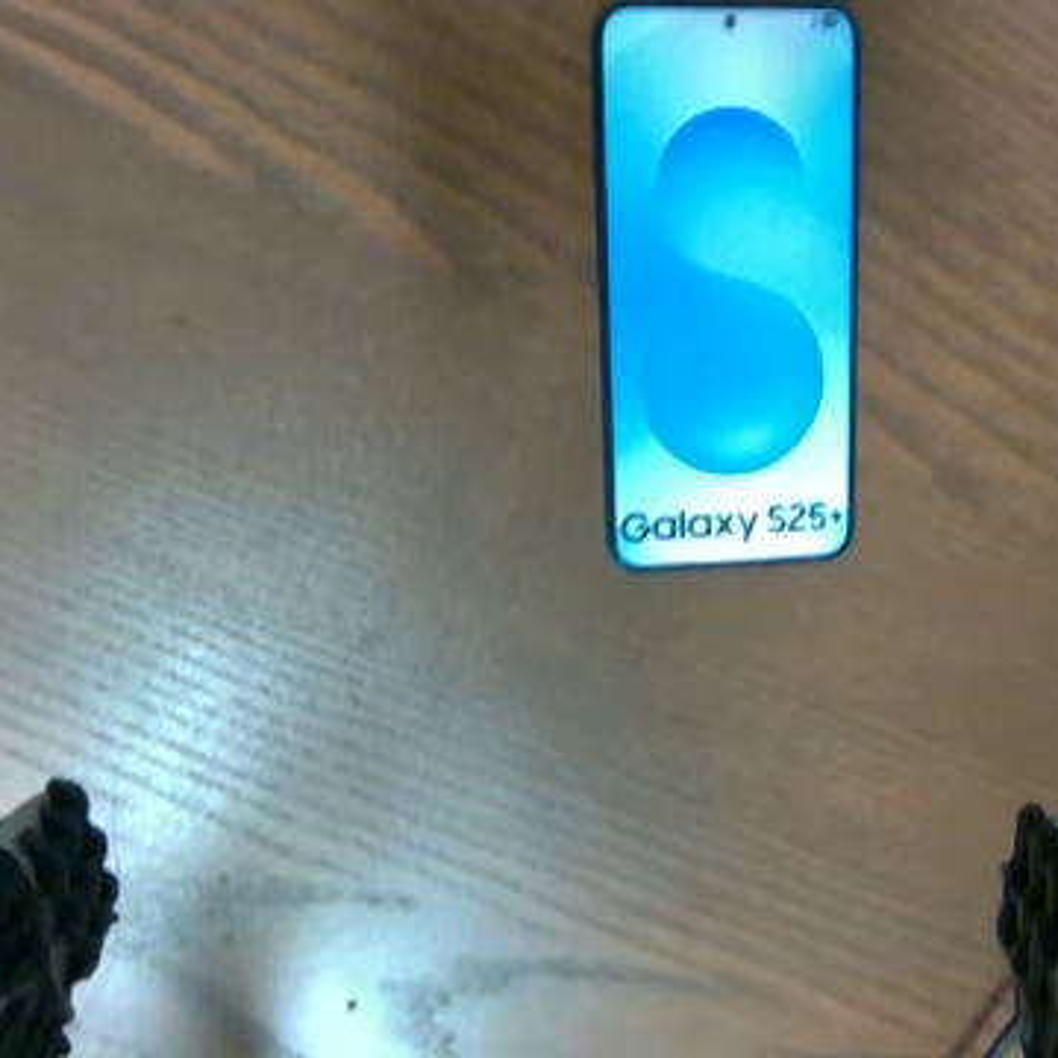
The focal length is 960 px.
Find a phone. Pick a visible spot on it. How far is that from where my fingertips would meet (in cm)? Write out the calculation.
Where the fingertips would meet: pixel (553, 868), depth ≈ 9.5 cm
Phone: pixel (727, 92), depth ≈ 26.3 cm
Ahead = object depth − fingertip depth = 26.3 − 9.5 = 16.8 cm
Right of the fingertips ≈ 4.6 cm
Down from the fingertips ≈ -15.5 cm
Total distance = √(ahead² + right² + down²) = √(16.8² + 4.6² + (-15.5)²) = 23.3 cm
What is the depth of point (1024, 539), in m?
0.307
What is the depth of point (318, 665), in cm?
28.0
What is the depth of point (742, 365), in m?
0.276
